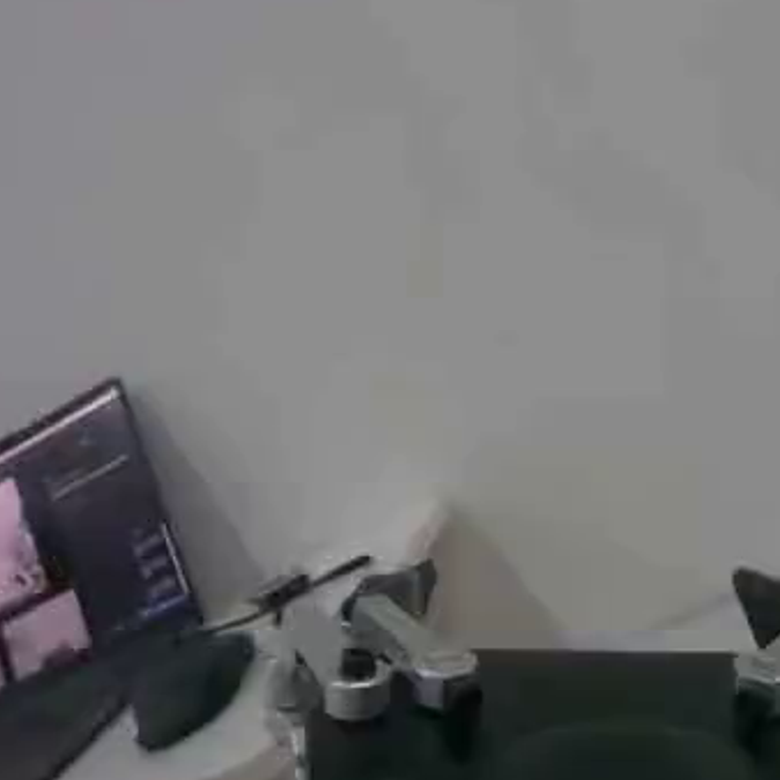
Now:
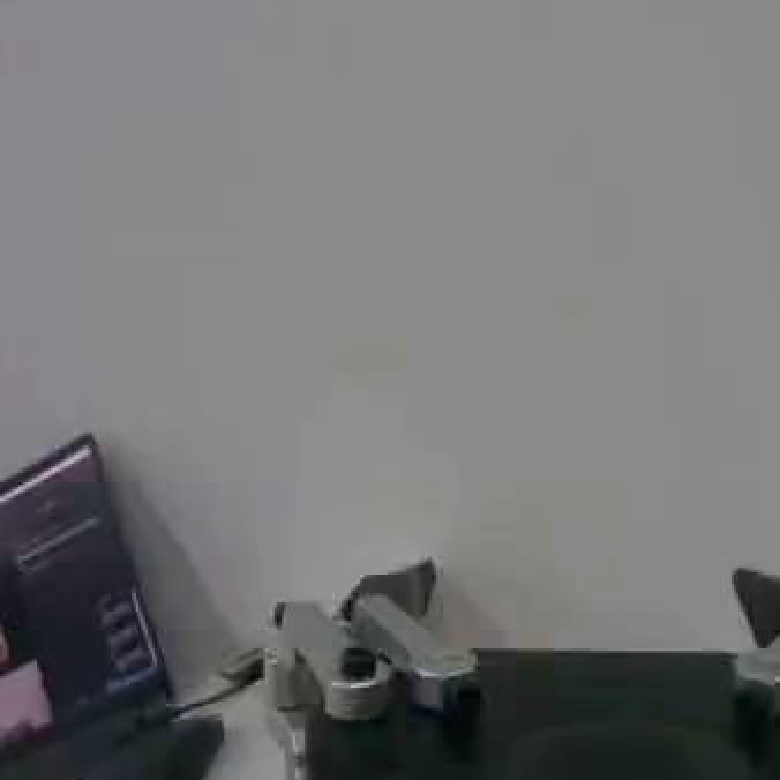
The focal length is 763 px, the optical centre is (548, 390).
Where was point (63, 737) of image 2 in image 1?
[102, 658]
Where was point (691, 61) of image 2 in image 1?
[694, 11]
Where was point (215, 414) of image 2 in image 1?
[236, 357]
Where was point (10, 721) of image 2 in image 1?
[51, 644]
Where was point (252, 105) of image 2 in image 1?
[267, 55]
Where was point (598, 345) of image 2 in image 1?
[603, 289]
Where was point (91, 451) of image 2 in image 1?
[118, 393]
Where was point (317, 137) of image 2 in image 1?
[330, 87]
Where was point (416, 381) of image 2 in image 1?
[428, 325]
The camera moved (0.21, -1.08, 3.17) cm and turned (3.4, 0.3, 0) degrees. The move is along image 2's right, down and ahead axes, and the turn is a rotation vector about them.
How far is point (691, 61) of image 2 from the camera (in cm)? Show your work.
Same point in image 1: (694, 11)
Lens distortion: small
Without the rotation = (694, 11) rotated by (-3.4, -0.3, 0) degrees = (686, 66)
Parallax in x = 686 - 691 = -5 px, too small to triangulate
Depth by eye: about 57.0 cm
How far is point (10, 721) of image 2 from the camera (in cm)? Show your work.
Same point in image 1: (51, 644)
Lens distortion: small
Without the rotation = (51, 644) rotated by (-3.4, -0.3, 0) degrees = (34, 696)
Parallax in y = 696 - 721 = -25 px
Pixels from centre = 696 - 390 = 306 px
Depth = (focal length * move down - pixels from centre * move ahead) / parallax = (763 * (-1.08) - 306 * 3.17) / (-25) = (-824.04 - 970.02) / (-25) = -1794.06 / (-25) = 71.8 cm
